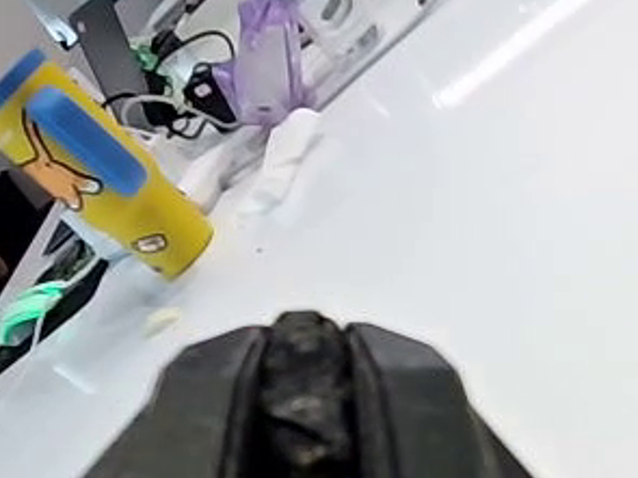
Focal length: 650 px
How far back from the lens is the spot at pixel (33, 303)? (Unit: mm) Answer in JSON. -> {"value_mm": 795}
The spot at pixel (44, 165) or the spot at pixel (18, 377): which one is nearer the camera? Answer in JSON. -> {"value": "spot at pixel (44, 165)"}
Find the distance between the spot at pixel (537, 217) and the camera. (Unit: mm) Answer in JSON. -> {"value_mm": 302}
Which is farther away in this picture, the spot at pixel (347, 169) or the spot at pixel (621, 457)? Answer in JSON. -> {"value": "spot at pixel (347, 169)"}
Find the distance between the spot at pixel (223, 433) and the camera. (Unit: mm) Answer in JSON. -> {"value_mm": 68}
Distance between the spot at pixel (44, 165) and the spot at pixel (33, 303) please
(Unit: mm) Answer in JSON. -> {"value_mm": 326}
